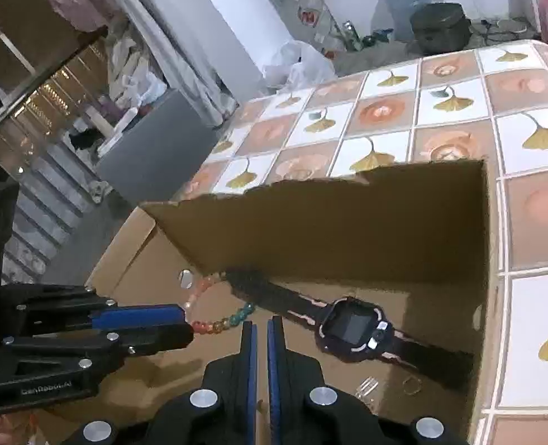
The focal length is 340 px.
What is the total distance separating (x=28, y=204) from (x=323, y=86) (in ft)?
7.903

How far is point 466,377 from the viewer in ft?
0.545

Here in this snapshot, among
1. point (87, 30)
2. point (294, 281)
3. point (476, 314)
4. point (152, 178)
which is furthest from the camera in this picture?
point (87, 30)

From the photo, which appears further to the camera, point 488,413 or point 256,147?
point 256,147

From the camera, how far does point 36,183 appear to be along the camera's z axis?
6.923 feet

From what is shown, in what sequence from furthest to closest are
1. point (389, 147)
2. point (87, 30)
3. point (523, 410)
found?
point (87, 30)
point (389, 147)
point (523, 410)

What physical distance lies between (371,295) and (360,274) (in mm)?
19

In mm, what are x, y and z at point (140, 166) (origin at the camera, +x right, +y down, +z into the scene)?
(-633, -275, 1543)

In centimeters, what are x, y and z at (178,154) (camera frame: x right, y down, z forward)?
(-47.0, -34.3, 164.1)

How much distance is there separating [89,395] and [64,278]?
6.894ft

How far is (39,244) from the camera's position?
6.983 ft

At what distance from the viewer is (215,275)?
35.7 centimetres

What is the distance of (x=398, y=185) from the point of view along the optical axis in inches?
6.89

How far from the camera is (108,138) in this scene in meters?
1.536

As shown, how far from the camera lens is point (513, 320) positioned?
0.587ft

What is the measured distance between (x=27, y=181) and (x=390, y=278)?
104.17 inches

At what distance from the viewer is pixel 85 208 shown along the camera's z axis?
7.875 feet

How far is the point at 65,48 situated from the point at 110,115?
1.276 m

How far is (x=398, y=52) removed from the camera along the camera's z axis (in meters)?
1.568

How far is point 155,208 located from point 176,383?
16.5 cm

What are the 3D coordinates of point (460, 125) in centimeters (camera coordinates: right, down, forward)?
(20.5, -11.0, 32.9)

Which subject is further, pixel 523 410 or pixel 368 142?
pixel 368 142

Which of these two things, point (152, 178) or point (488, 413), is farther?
point (152, 178)
